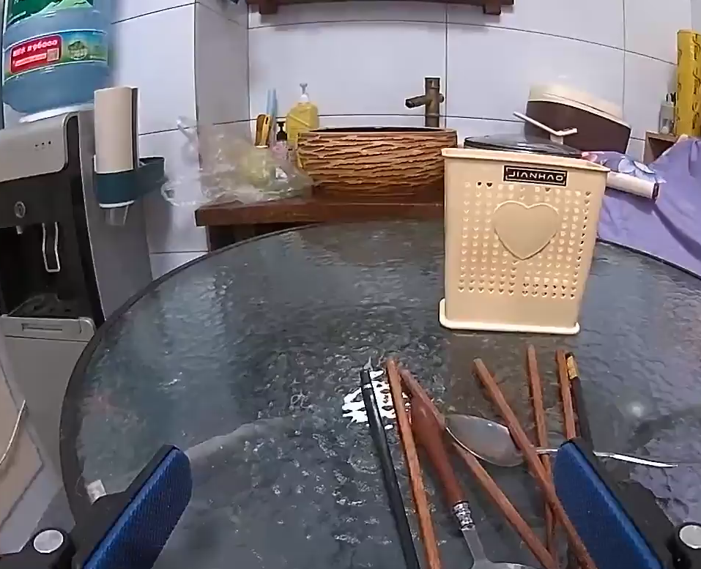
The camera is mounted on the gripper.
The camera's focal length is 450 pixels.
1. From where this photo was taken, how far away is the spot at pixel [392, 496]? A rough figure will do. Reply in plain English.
From where the picture was taken, the spot at pixel [392, 496] is about 22 centimeters away.
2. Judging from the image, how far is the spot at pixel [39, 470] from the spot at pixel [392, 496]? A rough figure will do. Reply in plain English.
distance from the spot at pixel [39, 470] to the spot at pixel [392, 496] is roughly 119 centimeters
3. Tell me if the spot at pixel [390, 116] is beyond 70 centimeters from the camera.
Yes
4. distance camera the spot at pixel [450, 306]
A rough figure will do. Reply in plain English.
The range from the camera to the spot at pixel [450, 306] is 40 centimeters.
